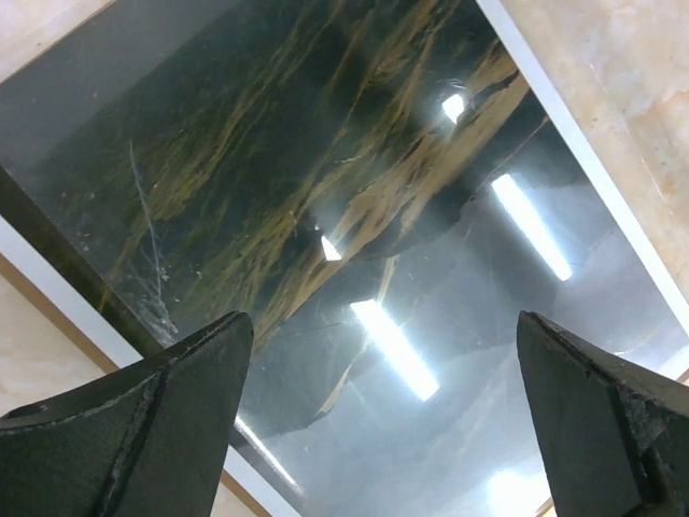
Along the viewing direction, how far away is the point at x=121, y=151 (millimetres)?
About 252 millimetres
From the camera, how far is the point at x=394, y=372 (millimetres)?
About 285 millimetres
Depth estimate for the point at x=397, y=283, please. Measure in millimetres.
About 278 millimetres
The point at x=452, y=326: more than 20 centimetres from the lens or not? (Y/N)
Y
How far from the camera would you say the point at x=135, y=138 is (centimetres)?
About 25.2 centimetres
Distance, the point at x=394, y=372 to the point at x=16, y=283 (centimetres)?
About 21.1 centimetres
